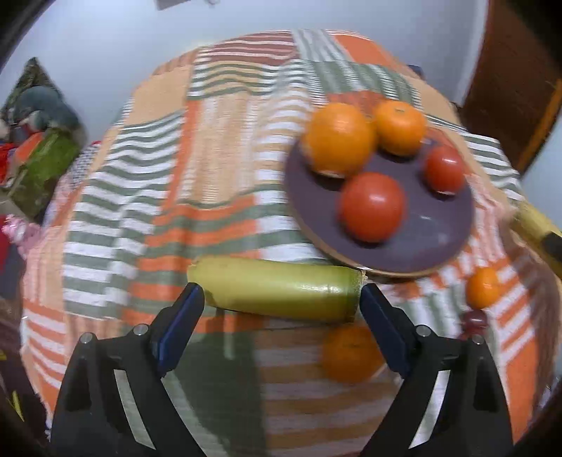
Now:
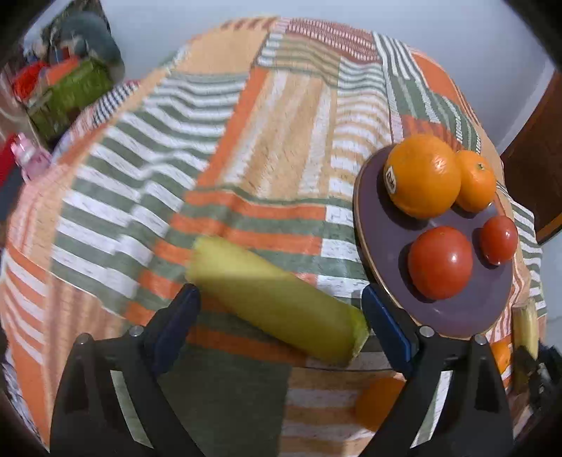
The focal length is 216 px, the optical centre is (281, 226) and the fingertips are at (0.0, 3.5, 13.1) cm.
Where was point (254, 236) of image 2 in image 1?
[208, 233]
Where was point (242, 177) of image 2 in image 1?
[190, 191]
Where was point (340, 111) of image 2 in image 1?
[264, 113]
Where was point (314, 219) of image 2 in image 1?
[249, 206]
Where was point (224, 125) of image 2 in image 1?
[174, 157]
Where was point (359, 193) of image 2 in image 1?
[285, 174]
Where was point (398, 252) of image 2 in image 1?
[331, 212]
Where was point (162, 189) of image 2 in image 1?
[135, 221]
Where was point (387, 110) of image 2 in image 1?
[309, 97]
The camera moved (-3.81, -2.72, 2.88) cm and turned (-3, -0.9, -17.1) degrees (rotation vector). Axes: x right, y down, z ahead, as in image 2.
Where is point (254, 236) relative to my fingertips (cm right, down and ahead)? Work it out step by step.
In image 1: (208, 233)
Lens distortion: too large to triangulate
Depth ~ 14.7 cm
Right of the camera = (x - centre x) * depth / focal length = (254 - 281) * 14.7 / 216 = -1.8 cm
Down from the camera = (y - centre y) * depth / focal length = (236 - 226) * 14.7 / 216 = 0.7 cm
Offset = (right, down, depth) - fingertips = (-1.8, 0.7, 14.7) - (0.0, 3.5, 13.1) = (-1.8, -2.8, 1.6) cm
Would the fingertips close on that exact spot? no
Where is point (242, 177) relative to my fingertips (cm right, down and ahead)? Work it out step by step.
In image 1: (190, 191)
Lens distortion: too large to triangulate
Depth ~ 15.8 cm
Right of the camera ~ -3.0 cm
Down from the camera ~ -3.7 cm
Offset = (right, down, depth) - fingertips = (-3.0, -3.7, 15.8) - (0.0, 3.5, 13.1) = (-3.0, -7.2, 2.7) cm
Would the fingertips close on that exact spot? no
